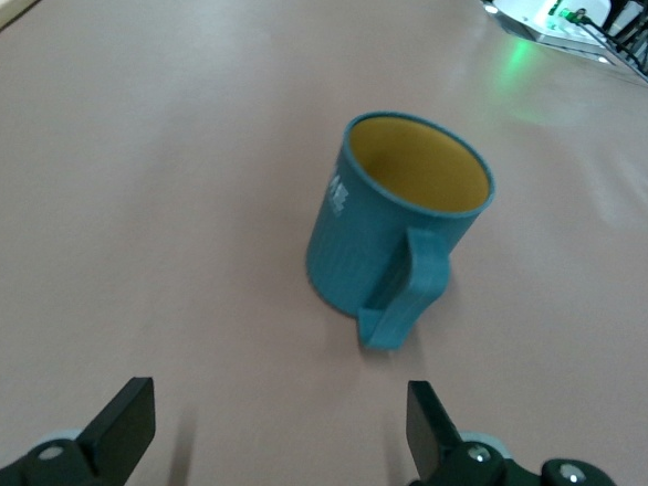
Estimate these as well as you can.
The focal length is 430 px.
1. If the image is revealed gradually from the bottom up, which of the cup at pixel (410, 187) or the small teal side handle at pixel (384, 328) appears first?
a. the cup
b. the small teal side handle
b
2. From the camera's point of view, which way should the gripper move to reach the small teal side handle at pixel (384, 328), right or left?
a. right
b. left
a
